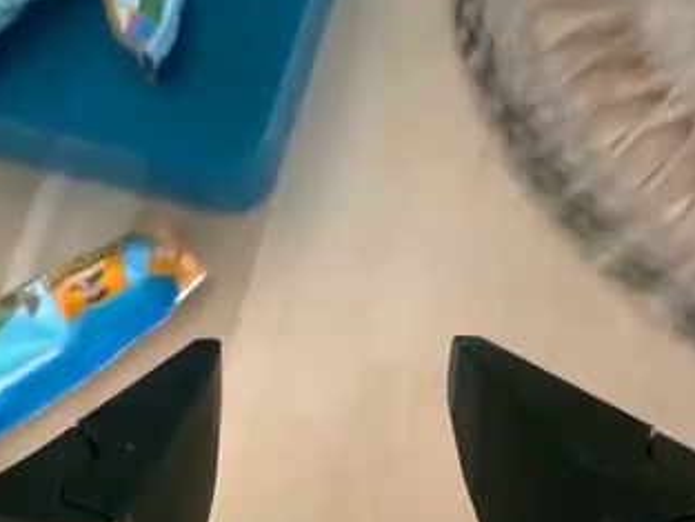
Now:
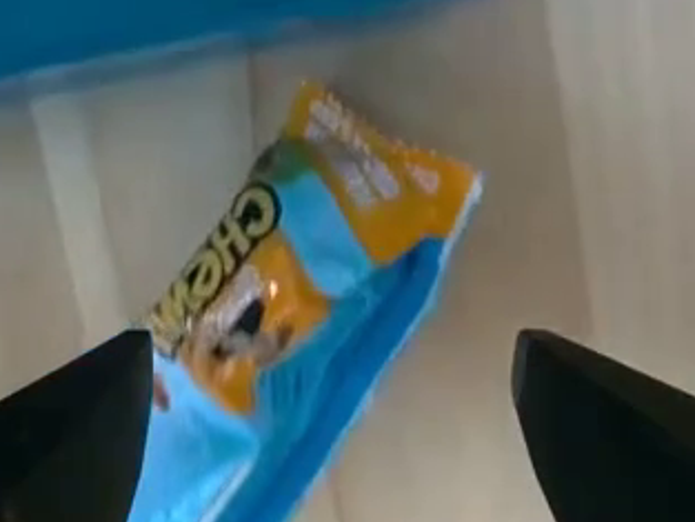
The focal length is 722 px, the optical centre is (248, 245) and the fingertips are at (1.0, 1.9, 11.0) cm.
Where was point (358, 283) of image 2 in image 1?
[142, 279]
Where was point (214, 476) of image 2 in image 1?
[37, 344]
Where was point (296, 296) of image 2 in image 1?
[117, 278]
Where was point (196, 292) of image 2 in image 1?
[77, 264]
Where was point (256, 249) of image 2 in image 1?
[109, 257]
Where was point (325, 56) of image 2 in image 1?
[174, 211]
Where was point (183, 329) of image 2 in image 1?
[62, 276]
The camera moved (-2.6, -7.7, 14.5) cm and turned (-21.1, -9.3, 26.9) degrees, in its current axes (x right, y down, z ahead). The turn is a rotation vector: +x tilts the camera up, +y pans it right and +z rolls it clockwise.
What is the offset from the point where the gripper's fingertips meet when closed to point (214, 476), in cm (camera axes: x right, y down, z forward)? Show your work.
Same point in image 1: (37, 344)
Lens distortion: small
Without the rotation = (37, 344) rotated by (21.1, 9.3, -26.9) degrees = (161, 141)
Shift in y = 141 - 476 = -335 px
Pixels from centre = 141 - 245 = -104 px
Depth = (focal length · move down - pixels from centre · move ahead) / shift = (722 · (-7.7) - (-104) · 14.5) / (-335) = (-5559.4 - (-1508)) / (-335) = -4051.4 / (-335) = 12.1 cm
Right of the camera = (x - centre x) · depth / focal length = (214 - 248) · 12.1 / 722 = -0.6 cm
Down from the camera = (y - centre y) · depth / focal length = (476 - 245) · 12.1 / 722 = 3.9 cm
From the fingertips = (right, down, depth) - fingertips = (-0.6, 3.9, 12.1) - (1.0, 1.9, 11.0) = (-1.6, 2.0, 1.1) cm
Between the fingers? no
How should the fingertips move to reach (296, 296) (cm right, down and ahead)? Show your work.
Same point in image 1: (117, 278)
Lens distortion: small
Without the rotation = (117, 278) rotated by (21.1, 9.3, -26.9) degrees = (196, 46)
Shift in y = 46 - 296 = -250 px
Pixels from centre = 46 - 245 = -199 px
Depth = (focal length · move down - pixels from centre · move ahead) / shift = (722 · (-7.7) - (-199) · 14.5) / (-250) = (-5559.4 - (-2885.5)) / (-250) = -2673.9 / (-250) = 10.7 cm
Right of the camera = (x - centre x) · depth / focal length = (296 - 248) · 10.7 / 722 = 0.7 cm
Down from the camera = (y - centre y) · depth / focal length = (296 - 245) · 10.7 / 722 = 0.8 cm
From the fingertips = (right, down, depth) - fingertips = (0.7, 0.8, 10.7) - (1.0, 1.9, 11.0) = (-0.3, -1.1, -0.3) cm
Between the fingers? maybe
